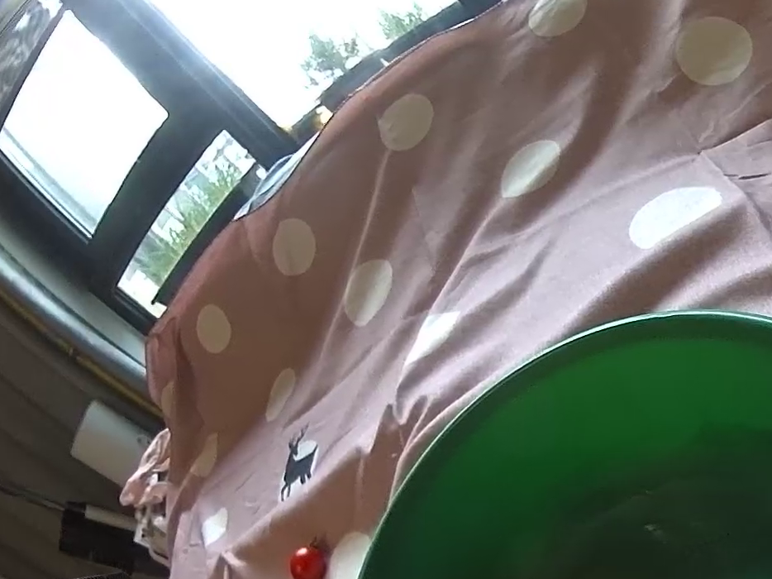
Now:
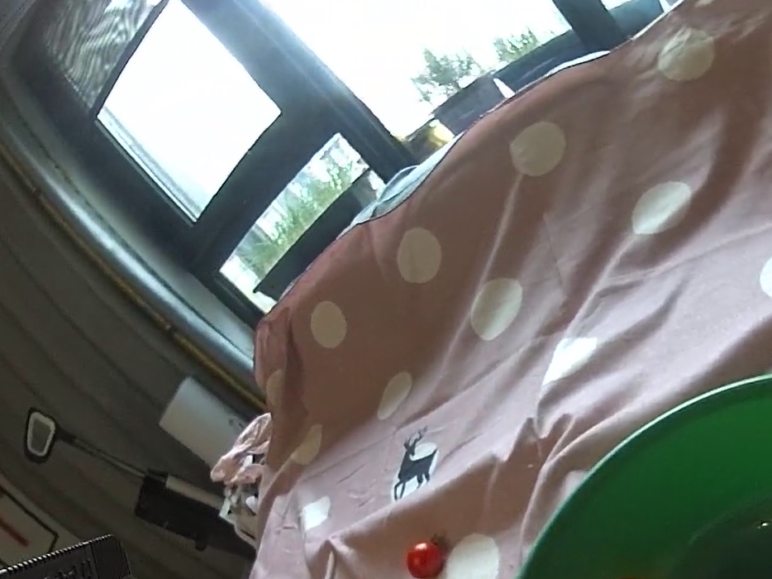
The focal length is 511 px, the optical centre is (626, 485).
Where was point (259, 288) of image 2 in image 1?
[157, 298]
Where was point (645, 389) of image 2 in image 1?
[505, 360]
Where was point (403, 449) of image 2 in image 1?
[288, 450]
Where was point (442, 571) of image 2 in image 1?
[325, 575]
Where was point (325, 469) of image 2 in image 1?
[222, 479]
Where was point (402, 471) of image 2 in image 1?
[287, 473]
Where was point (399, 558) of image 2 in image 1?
[285, 566]
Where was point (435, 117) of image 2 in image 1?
[321, 102]
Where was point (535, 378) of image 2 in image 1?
[402, 360]
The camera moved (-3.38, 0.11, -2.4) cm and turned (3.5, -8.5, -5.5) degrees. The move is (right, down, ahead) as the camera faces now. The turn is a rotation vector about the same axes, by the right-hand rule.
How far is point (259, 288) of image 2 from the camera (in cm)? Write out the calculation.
Same point in image 1: (157, 298)
Lens distortion: too large to triangulate
Depth ≈ 114.3 cm
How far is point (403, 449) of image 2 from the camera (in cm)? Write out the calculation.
Same point in image 1: (288, 450)
Lens distortion: too large to triangulate
Depth ≈ 50.3 cm
